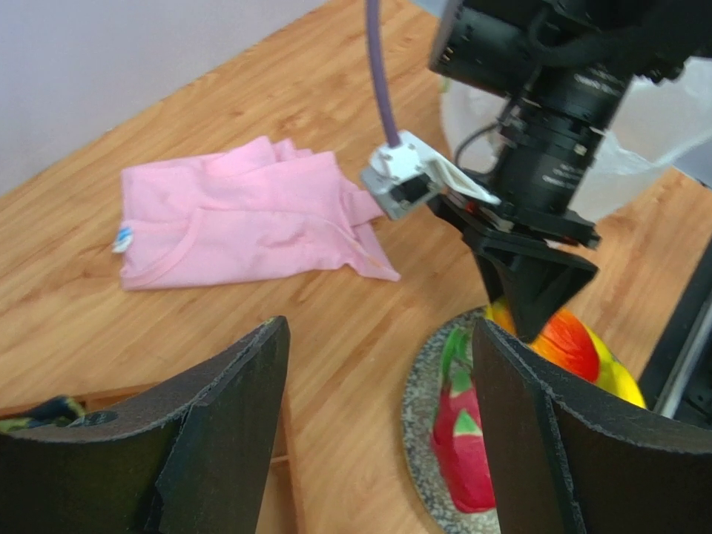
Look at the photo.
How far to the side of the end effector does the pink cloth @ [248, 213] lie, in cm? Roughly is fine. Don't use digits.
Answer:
Sixteen centimetres to the left
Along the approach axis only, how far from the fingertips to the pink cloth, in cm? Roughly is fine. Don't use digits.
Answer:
Thirty-three centimetres
